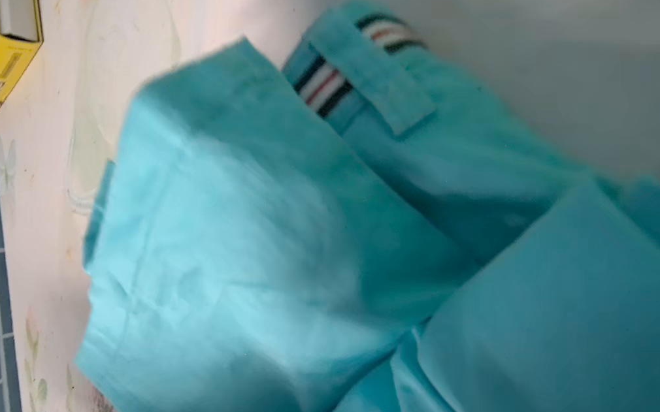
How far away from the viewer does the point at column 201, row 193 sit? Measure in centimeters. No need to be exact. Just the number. 12
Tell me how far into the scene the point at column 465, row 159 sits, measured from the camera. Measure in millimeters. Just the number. 122
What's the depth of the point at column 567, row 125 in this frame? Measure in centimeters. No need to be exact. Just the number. 13
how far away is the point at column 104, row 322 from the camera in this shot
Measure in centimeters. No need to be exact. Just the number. 15
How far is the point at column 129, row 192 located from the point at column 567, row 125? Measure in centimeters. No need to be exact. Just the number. 13
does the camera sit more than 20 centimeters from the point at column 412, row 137 No.
